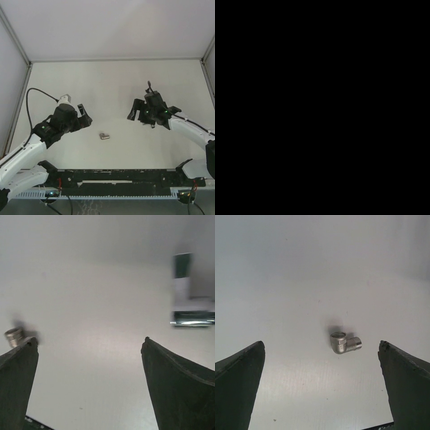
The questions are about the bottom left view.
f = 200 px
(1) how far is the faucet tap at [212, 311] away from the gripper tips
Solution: 10.6 centimetres
